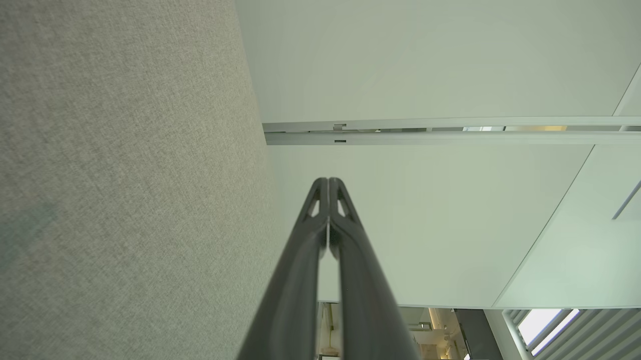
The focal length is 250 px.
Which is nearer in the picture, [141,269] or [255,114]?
[141,269]

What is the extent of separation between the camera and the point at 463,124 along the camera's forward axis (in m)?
0.707

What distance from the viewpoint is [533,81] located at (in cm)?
62.8

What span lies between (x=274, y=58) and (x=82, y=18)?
0.528 meters

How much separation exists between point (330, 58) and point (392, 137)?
0.956ft

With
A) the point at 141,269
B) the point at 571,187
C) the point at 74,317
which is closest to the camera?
the point at 74,317

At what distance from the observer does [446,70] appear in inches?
24.54

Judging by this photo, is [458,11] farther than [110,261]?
Yes

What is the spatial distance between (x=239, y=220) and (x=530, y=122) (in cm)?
83.6

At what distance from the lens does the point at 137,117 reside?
16.2cm

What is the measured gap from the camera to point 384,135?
0.727 meters

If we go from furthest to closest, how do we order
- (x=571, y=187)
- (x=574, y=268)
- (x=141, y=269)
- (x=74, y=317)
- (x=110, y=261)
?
1. (x=574, y=268)
2. (x=571, y=187)
3. (x=141, y=269)
4. (x=110, y=261)
5. (x=74, y=317)

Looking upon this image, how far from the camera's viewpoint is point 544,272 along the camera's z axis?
43.24 inches

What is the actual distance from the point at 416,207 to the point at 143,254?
851 millimetres

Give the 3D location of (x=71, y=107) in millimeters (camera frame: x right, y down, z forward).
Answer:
(-133, -34, 122)

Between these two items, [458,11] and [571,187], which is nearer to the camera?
[458,11]

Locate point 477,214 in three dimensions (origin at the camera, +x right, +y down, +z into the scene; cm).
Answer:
(58.2, 16.0, 89.5)

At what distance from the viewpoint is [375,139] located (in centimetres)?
73.3

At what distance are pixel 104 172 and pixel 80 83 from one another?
0.168 feet

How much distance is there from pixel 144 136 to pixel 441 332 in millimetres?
4509

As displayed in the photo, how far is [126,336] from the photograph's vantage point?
15.1 centimetres

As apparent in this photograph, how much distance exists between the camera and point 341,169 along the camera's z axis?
0.789 m

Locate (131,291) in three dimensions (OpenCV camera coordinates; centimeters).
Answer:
(-12.7, 8.1, 15.6)
